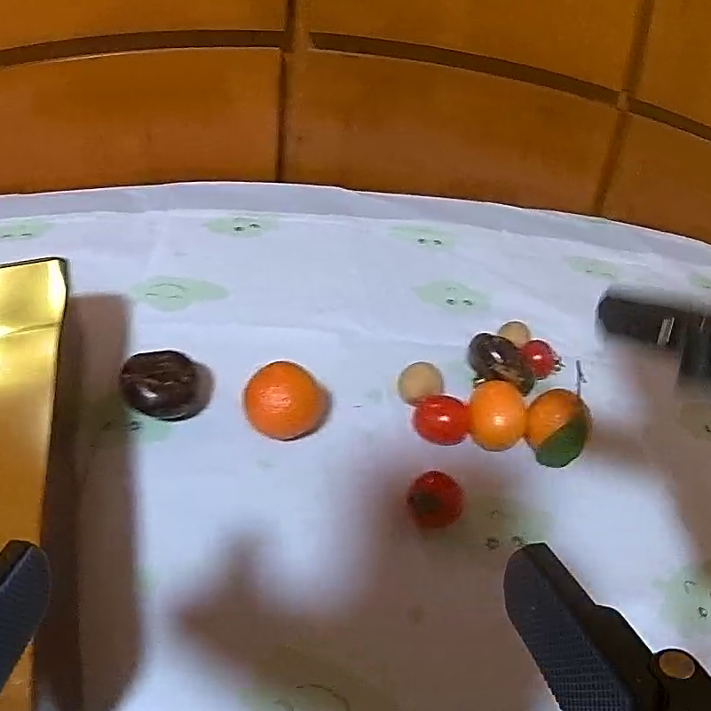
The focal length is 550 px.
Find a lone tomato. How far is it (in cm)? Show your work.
Pixel: (434, 499)
Edge pixels: (435, 470), (435, 529)
Apparent size = 529 - 470 = 59 px
Real size ≈ 2.7 cm
Distance from the camera = focal length × real size / apparent size = 550 × 2.7 / 59 = 25.2 cm
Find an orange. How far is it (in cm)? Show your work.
Pixel: (282, 399)
Edge pixels: (254, 373), (313, 432)
Apparent size = √((313 - 254)² + (432 - 373)²) = 83 px
Real size ≈ 4.2 cm
Distance from the camera = focal length × real size / apparent size = 550 × 4.2 / 83 = 27.8 cm
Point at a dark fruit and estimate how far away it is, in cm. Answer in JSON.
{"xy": [164, 386], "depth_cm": 27.0}
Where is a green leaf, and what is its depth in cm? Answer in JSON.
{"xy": [562, 452], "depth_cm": 26.7}
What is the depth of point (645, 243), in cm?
53.1
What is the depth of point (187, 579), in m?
0.216
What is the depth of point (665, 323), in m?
0.135
